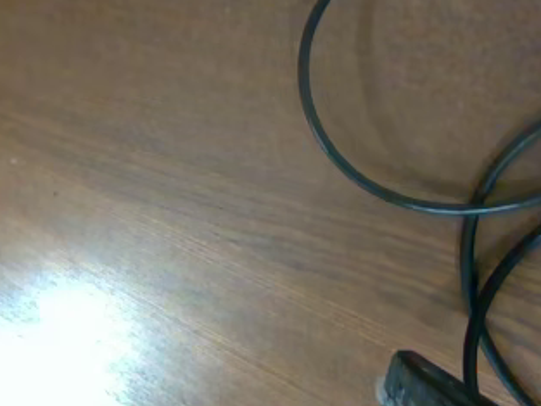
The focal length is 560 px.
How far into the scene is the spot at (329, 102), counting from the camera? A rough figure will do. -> I'd say 0.31 m.
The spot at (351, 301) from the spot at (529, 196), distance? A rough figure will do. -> Close to 0.10 m.
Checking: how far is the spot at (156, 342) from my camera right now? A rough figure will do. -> Around 0.36 m.
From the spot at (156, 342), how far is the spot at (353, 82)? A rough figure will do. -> 0.20 m or so.
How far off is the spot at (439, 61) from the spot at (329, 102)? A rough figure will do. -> About 0.06 m, straight-line.
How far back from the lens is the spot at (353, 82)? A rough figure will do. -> Depth: 0.30 m.
